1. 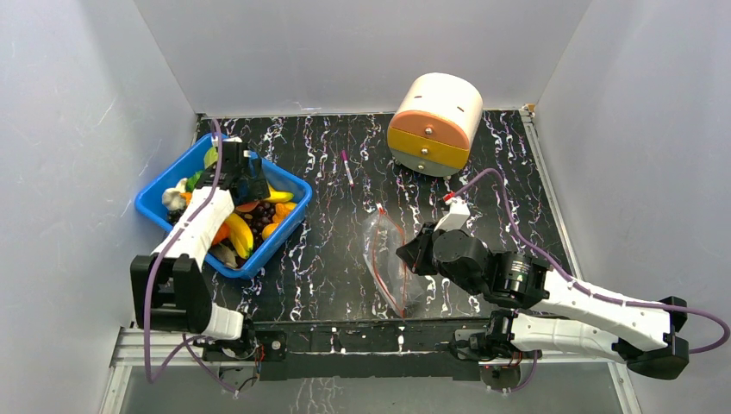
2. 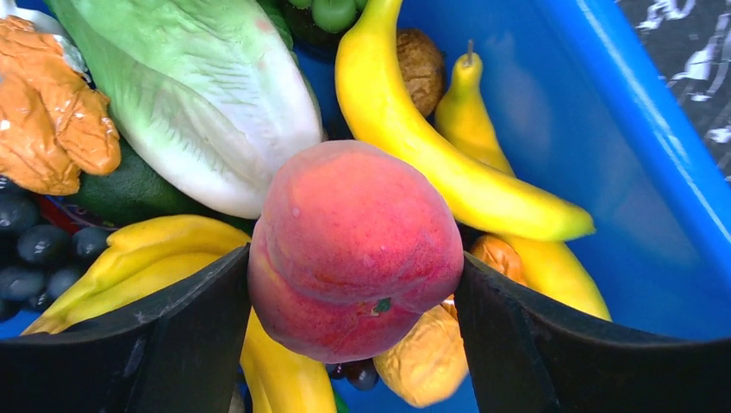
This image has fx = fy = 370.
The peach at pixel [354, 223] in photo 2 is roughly 0.072 m across.
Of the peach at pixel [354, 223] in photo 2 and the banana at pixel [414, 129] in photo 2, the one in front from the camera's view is the peach.
